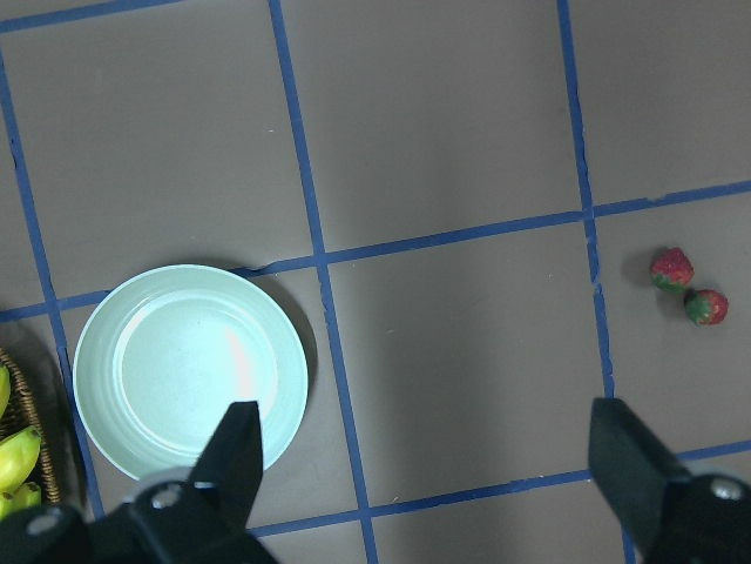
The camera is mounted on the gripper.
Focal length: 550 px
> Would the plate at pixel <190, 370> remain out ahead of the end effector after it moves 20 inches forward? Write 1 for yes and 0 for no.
0
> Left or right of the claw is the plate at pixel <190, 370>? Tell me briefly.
It's left for the plate at pixel <190, 370>.
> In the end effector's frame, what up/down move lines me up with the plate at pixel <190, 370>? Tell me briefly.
The gripper should go 3.9 inches down.
